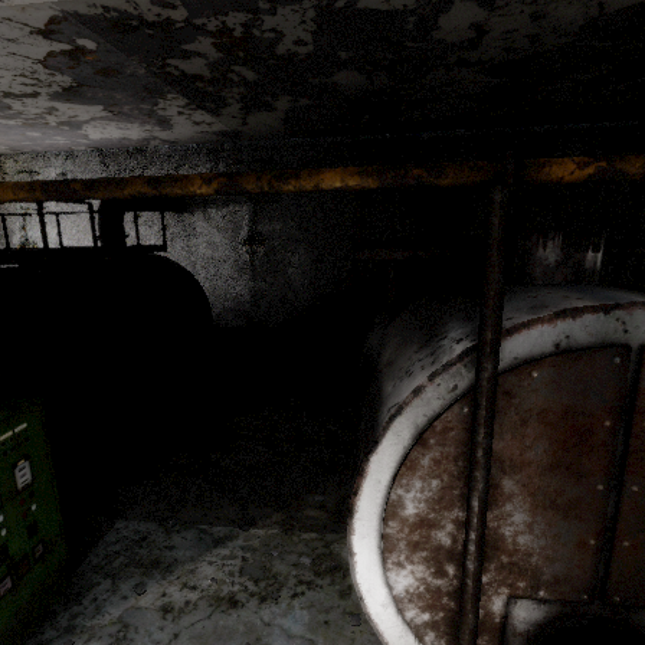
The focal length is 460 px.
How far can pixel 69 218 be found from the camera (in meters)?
15.2

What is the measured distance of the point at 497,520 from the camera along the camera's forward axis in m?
3.31

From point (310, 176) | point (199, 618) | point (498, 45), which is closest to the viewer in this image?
point (310, 176)

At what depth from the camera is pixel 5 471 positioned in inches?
176

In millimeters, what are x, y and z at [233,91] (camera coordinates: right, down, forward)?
(-1766, -4500, 9183)

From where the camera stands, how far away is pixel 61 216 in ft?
50.0

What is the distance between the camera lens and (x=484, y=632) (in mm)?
3500

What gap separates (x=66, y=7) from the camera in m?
5.61

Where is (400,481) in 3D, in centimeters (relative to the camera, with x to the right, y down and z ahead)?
(56, 116, 332)

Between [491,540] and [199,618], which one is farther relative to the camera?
[199,618]

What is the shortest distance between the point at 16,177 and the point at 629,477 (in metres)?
18.1

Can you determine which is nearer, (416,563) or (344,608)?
(416,563)

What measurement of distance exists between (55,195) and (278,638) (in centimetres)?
475

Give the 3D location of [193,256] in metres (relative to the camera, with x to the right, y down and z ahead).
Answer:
(-4.28, -2.11, 15.08)

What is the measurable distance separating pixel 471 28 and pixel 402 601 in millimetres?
7162

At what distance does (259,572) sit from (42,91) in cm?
931

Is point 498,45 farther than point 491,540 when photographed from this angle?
Yes

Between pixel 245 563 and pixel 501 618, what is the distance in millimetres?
3505

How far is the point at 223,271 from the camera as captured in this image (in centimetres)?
1508

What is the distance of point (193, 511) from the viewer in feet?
22.9

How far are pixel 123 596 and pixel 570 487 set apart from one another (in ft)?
16.7

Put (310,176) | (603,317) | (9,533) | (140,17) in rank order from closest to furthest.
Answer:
(310,176), (603,317), (9,533), (140,17)

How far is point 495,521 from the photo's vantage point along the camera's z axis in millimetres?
3312
